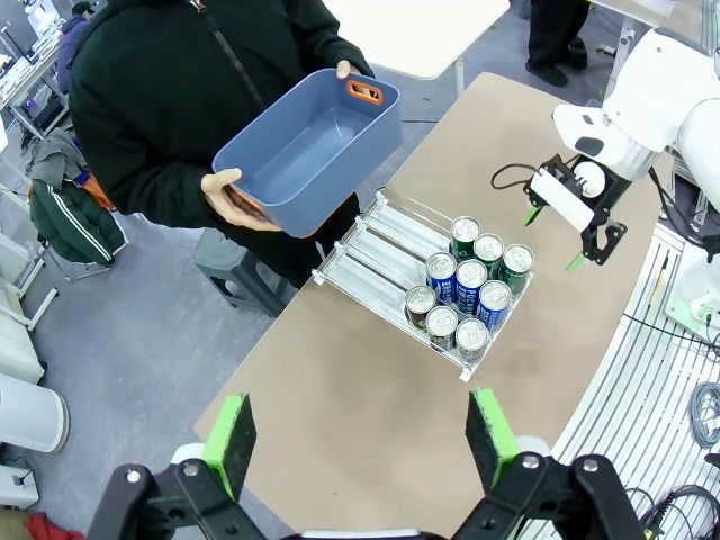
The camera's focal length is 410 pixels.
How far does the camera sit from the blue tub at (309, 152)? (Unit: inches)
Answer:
Roughly 27.2in from the viewpoint.
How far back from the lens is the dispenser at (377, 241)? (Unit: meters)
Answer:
0.863m or so.
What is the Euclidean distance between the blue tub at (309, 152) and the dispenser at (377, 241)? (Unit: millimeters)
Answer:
About 258mm apart.
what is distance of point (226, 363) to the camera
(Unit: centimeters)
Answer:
Point (226, 363) sits about 179.3cm away.
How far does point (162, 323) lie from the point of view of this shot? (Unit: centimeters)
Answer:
196.1cm, roughly.
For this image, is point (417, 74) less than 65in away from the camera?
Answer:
Yes
